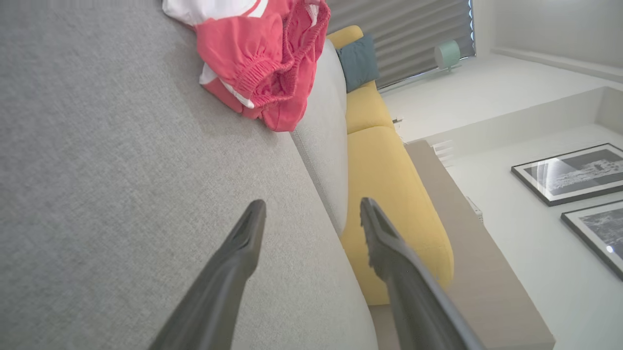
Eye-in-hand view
(1) Compute the depth of pixel (494, 336) in camera coordinates. Give it in centimeters. Digits only.
Solution: 73.7
(2) In terms of distance from the camera, by what margin does pixel (340, 175) exceed pixel (225, 223) in centimeters? Digits only.
Solution: 63.8
(3) What is the true 3D distance from pixel (242, 98) to pixel (98, 223) in centimeters? Digits only.
Solution: 14.7
